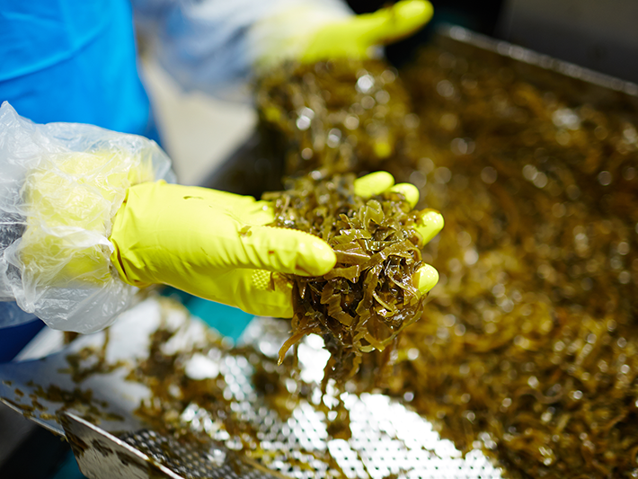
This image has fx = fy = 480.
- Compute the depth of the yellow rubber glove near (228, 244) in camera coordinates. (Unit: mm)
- Roughly 299 millimeters
